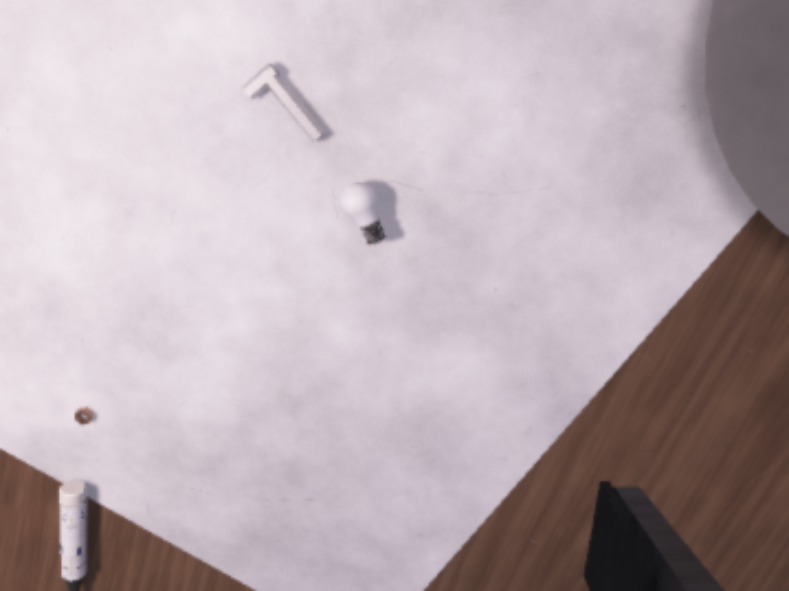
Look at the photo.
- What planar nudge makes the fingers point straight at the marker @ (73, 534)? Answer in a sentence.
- You point straight at the marker @ (73, 534) after moving 170 mm to the left and 257 mm down.
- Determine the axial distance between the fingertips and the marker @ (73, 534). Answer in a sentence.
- Moving straight along its axis, the tool tip reaches the level of the marker @ (73, 534) after 289 mm.
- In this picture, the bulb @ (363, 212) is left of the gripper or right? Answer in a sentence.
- To line up with the bulb @ (363, 212), the gripper must shift right.
